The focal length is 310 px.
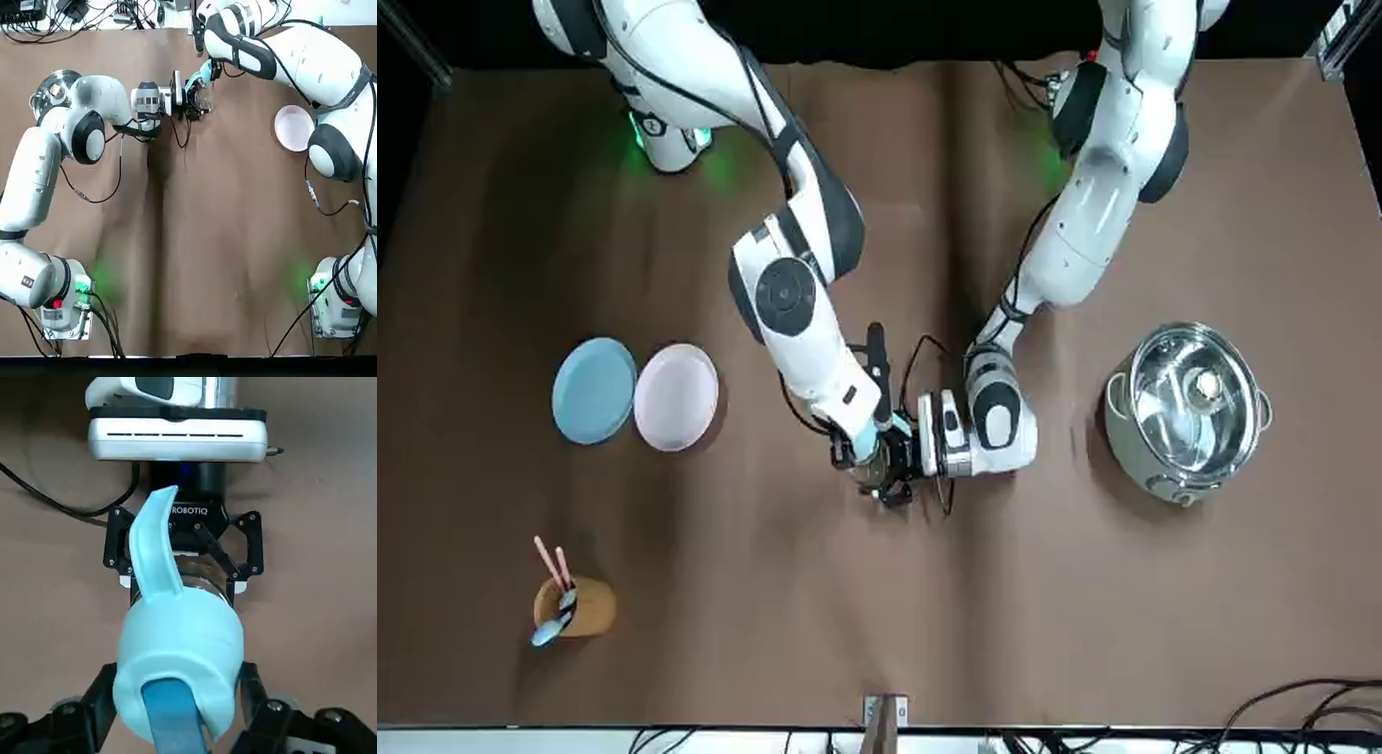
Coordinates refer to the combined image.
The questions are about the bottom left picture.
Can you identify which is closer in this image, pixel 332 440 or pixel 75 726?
pixel 75 726

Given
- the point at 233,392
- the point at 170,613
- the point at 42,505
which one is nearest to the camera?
the point at 170,613

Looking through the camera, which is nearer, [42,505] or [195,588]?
[195,588]

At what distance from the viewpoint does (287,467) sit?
343mm

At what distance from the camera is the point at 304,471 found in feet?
1.128

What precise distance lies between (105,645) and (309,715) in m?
0.247

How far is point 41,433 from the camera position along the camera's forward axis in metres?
0.330

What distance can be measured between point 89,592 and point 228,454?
0.218 meters

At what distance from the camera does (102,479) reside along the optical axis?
334 mm

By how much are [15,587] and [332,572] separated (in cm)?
35.3

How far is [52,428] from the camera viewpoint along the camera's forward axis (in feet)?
1.085

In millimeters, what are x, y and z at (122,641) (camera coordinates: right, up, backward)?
(-31, -36, -144)

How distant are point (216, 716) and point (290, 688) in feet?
0.830

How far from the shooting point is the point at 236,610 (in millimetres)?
342

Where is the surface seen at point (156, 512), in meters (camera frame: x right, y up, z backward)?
(-0.016, 0.027, -0.158)

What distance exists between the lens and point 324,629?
0.346 m

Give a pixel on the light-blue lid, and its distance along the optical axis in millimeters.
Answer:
[177, 644], 126 millimeters

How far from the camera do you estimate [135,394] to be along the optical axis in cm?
21.1
